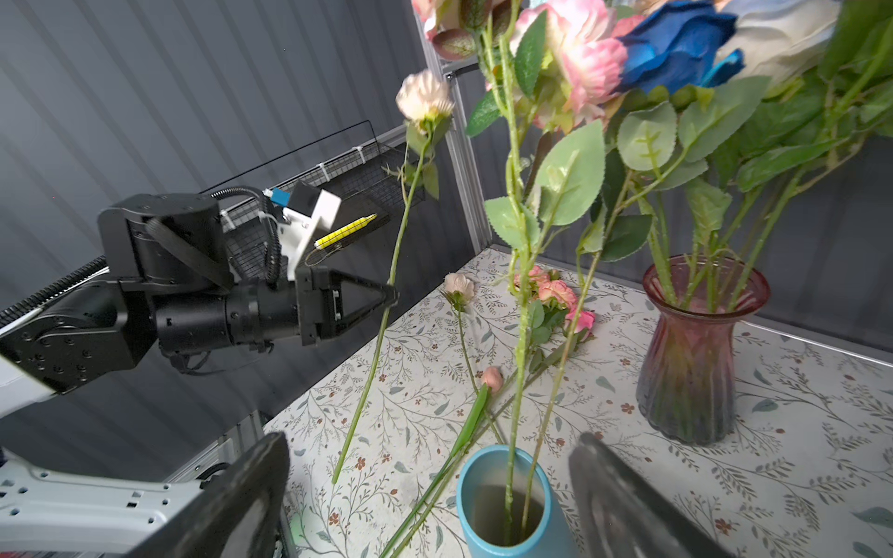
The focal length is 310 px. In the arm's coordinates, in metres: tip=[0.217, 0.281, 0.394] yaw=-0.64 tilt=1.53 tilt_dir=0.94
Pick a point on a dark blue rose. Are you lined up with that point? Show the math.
Dark blue rose: pixel (674, 43)
Going straight down, the gripper lands: below the picture
Error right in the picture ≈ 0.154 m
Error up in the picture ≈ 0.142 m
Picture right, in the arm's axes = (cos(yaw), sin(yaw)) = (cos(-0.64), sin(-0.64)) = (0.802, -0.597)
Picture up, in the arm's axes = (-sin(yaw), cos(yaw)) = (0.597, 0.802)
Move = error right × picture right + error up × picture up = 0.154 × (0.802, -0.597) + 0.142 × (0.597, 0.802) = (0.208, 0.022) m
New position = tip + move = (0.217, 0.281) + (0.208, 0.022) = (0.425, 0.303) m
Distance to move = √(0.208² + 0.022²) = 0.209 m
Lined up (within 0.02 m)? 0.209 ≥ 0.02, so no
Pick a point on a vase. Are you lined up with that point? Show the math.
Vase: pixel (686, 376)
Going straight down, the gripper lands: below the picture
Error right in the picture ≈ 0.217 m
Error up in the picture ≈ 0.194 m
Picture right, in the arm's axes = (cos(yaw), sin(yaw)) = (cos(-0.64), sin(-0.64)) = (0.802, -0.597)
Picture up, in the arm's axes = (-sin(yaw), cos(yaw)) = (0.597, 0.802)
Move = error right × picture right + error up × picture up = 0.217 × (0.802, -0.597) + 0.194 × (0.597, 0.802) = (0.290, 0.026) m
New position = tip + move = (0.217, 0.281) + (0.290, 0.026) = (0.507, 0.307) m
Distance to move = √(0.290² + 0.026²) = 0.291 m
Lined up (within 0.02 m)? 0.291 ≥ 0.02, so no
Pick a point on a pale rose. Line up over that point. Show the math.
Pale rose: pixel (423, 97)
Going straight down, the gripper lands: below the picture
Error right in the picture ≈ 0.012 m
Error up in the picture ≈ 0.346 m
Picture right, in the arm's axes = (cos(yaw), sin(yaw)) = (cos(-0.64), sin(-0.64)) = (0.802, -0.597)
Picture up, in the arm's axes = (-sin(yaw), cos(yaw)) = (0.597, 0.802)
Move = error right × picture right + error up × picture up = 0.012 × (0.802, -0.597) + 0.346 × (0.597, 0.802) = (0.216, 0.270) m
New position = tip + move = (0.217, 0.281) + (0.216, 0.270) = (0.433, 0.551) m
Distance to move = √(0.216² + 0.270²) = 0.346 m
Lined up before moving (within 0.02 m)? 0.346 ≥ 0.02, so no
